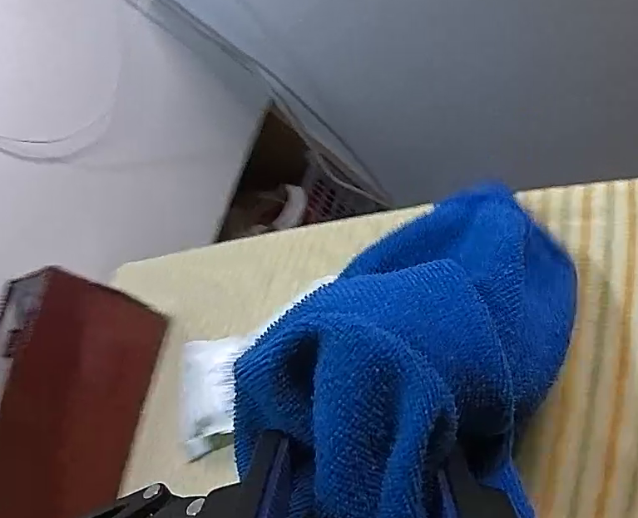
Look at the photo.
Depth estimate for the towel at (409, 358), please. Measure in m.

I'd estimate 0.099 m.

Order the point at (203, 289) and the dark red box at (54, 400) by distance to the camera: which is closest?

It's the dark red box at (54, 400).

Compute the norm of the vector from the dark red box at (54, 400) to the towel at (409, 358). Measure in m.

roughly 0.282 m

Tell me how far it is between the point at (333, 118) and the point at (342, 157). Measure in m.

About 0.092 m apart.

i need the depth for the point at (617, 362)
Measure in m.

0.142 m or so.

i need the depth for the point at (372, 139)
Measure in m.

0.766 m or so.

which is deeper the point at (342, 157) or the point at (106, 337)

My answer is the point at (342, 157).

